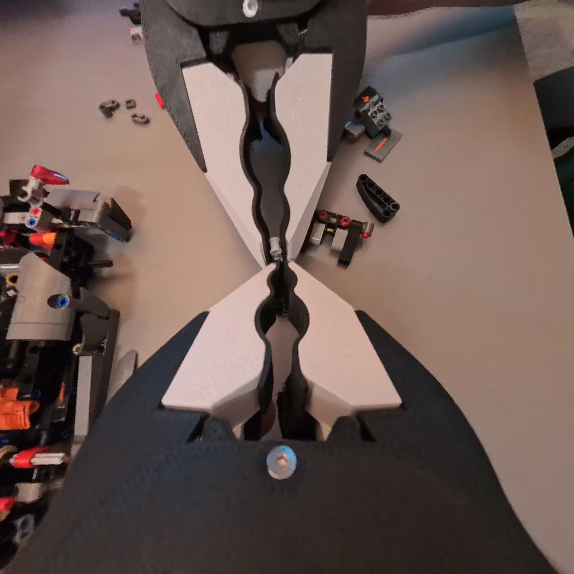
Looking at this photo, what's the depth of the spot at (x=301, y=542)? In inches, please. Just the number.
1.5

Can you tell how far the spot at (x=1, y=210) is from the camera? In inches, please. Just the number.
6.4

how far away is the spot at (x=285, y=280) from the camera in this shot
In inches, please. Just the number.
4.9

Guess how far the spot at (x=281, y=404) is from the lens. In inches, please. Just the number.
6.0

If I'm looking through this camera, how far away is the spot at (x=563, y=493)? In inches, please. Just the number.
5.4

